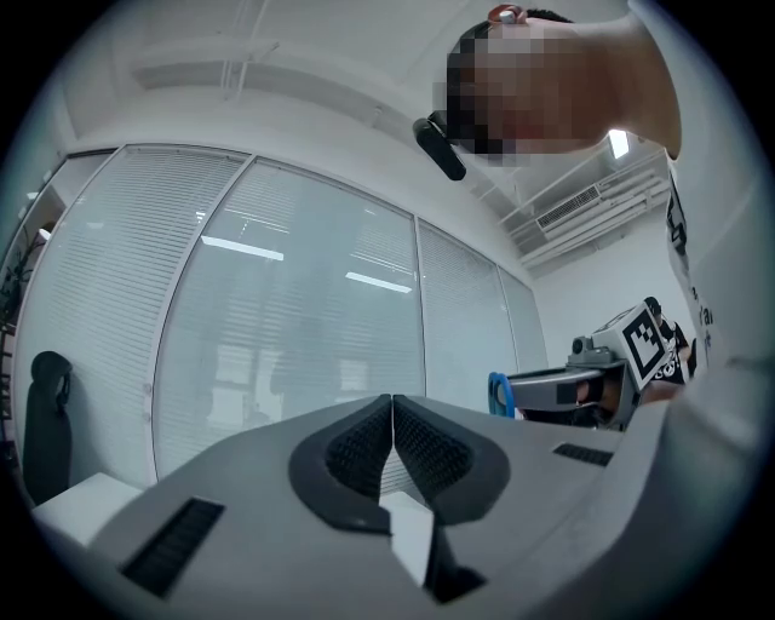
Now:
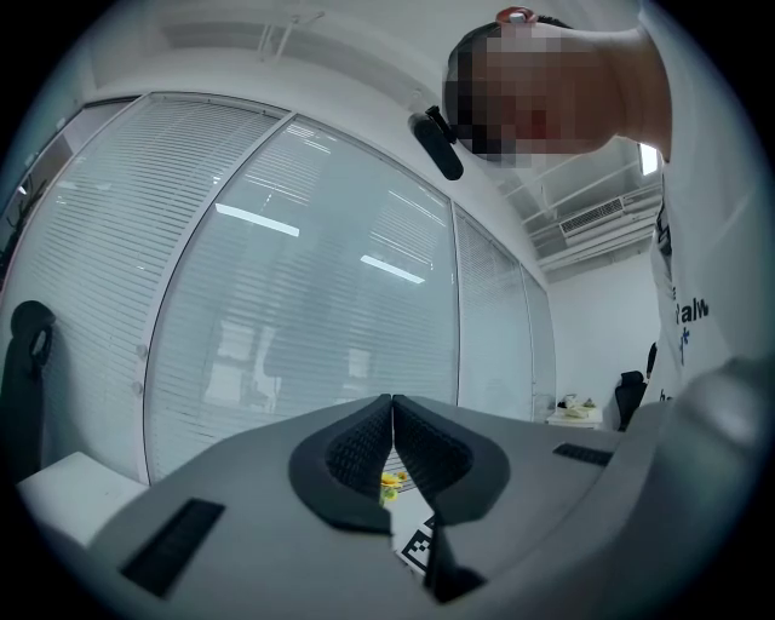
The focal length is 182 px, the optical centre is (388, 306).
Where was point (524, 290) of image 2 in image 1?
[503, 291]
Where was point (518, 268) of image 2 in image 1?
[496, 270]
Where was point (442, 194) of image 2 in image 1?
[405, 211]
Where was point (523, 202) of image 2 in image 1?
[499, 202]
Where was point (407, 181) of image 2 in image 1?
[366, 205]
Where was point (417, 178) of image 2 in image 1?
[377, 201]
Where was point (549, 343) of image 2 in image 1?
[537, 340]
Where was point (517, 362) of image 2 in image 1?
[497, 366]
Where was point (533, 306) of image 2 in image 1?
[515, 307]
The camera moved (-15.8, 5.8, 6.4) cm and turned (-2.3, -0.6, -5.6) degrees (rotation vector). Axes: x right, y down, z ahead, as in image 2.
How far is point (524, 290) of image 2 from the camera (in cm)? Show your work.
Same point in image 1: (503, 291)
Lens distortion: too large to triangulate
Depth by eye: about 147.1 cm
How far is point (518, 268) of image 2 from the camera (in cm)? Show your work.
Same point in image 1: (496, 270)
Lens distortion: too large to triangulate
Depth by eye: about 151.5 cm
